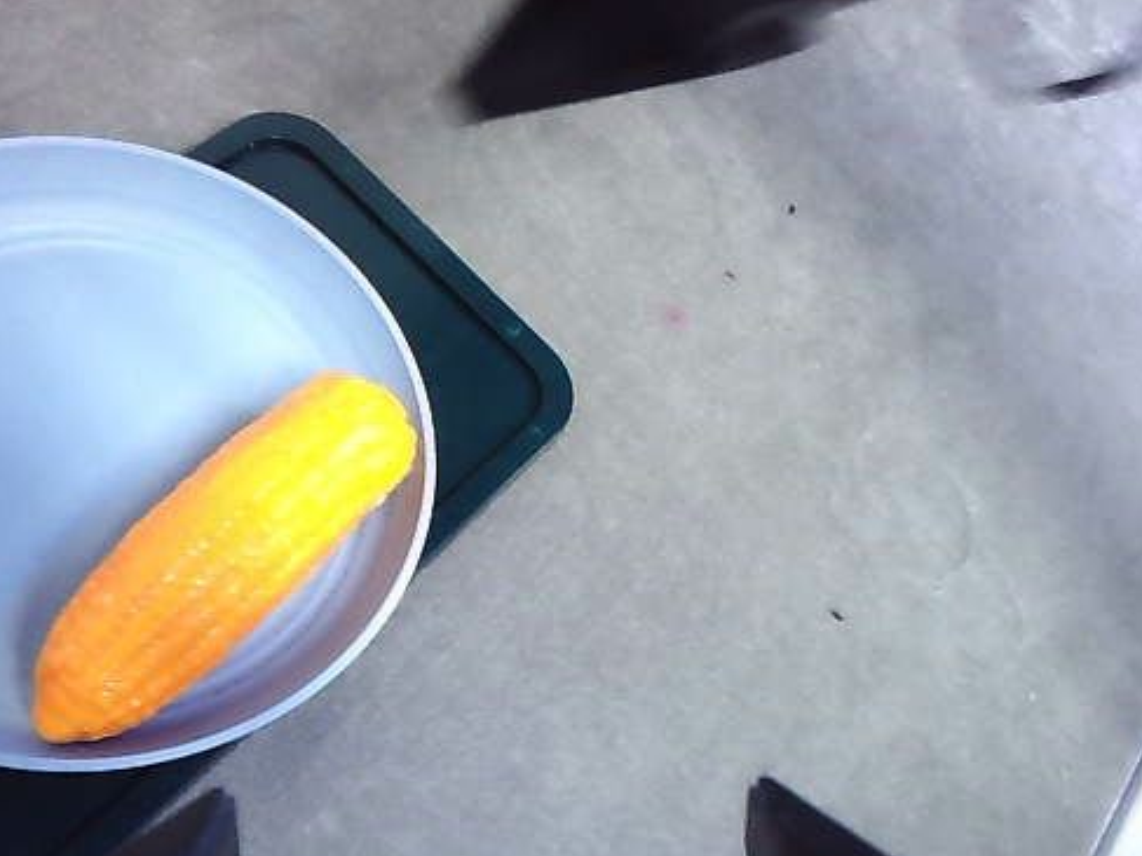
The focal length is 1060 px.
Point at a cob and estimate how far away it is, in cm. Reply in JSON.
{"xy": [226, 559], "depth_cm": 29.3}
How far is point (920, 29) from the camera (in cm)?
54.6
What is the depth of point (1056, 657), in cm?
42.6
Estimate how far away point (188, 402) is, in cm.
35.1
